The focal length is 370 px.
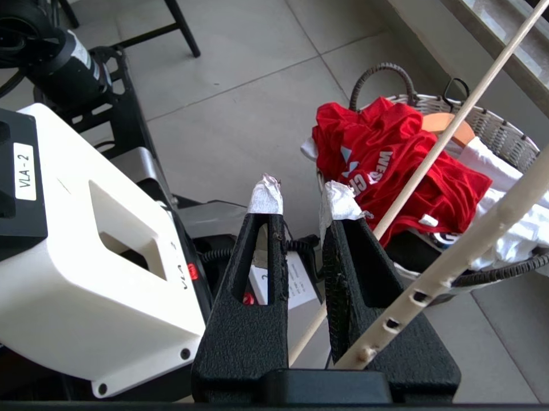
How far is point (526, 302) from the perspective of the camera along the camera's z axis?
82.2 centimetres

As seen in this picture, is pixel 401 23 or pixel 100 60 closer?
pixel 100 60

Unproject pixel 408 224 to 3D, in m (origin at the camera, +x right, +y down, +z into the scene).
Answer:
(0.193, 0.028, 0.536)

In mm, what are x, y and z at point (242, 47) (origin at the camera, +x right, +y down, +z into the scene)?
(-110, -536, 1253)

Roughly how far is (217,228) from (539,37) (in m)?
0.764

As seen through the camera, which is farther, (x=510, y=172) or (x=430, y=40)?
(x=430, y=40)

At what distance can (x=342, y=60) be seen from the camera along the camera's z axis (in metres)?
1.169

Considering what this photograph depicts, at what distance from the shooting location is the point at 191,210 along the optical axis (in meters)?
0.760

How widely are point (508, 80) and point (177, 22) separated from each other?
0.918m

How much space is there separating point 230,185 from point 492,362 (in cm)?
74.6

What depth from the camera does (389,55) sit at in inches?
45.28

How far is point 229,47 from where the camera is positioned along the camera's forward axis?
1.259 metres

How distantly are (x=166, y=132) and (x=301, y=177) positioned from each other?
1.488 feet

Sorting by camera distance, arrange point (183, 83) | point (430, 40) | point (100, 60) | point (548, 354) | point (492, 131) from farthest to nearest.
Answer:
point (183, 83)
point (430, 40)
point (548, 354)
point (492, 131)
point (100, 60)

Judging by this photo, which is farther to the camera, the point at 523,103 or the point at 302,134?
the point at 302,134

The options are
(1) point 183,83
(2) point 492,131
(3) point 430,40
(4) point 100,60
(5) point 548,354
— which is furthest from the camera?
(1) point 183,83

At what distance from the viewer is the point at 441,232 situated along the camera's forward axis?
562 millimetres

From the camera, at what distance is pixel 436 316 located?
841mm

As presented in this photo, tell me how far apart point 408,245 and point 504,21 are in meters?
0.584

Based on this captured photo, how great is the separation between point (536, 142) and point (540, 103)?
94 mm

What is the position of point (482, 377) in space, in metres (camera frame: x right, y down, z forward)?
(0.436, 0.360, 0.773)

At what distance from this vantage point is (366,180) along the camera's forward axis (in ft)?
1.806

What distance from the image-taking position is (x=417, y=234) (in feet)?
1.853
